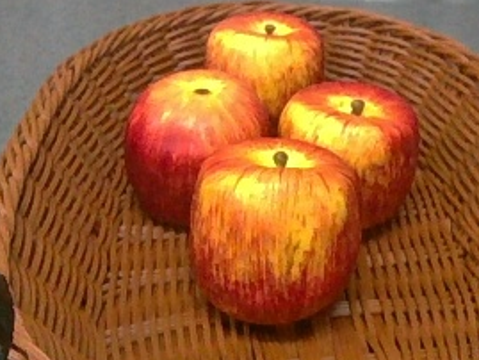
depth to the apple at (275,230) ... 252 mm
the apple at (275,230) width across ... 65 mm
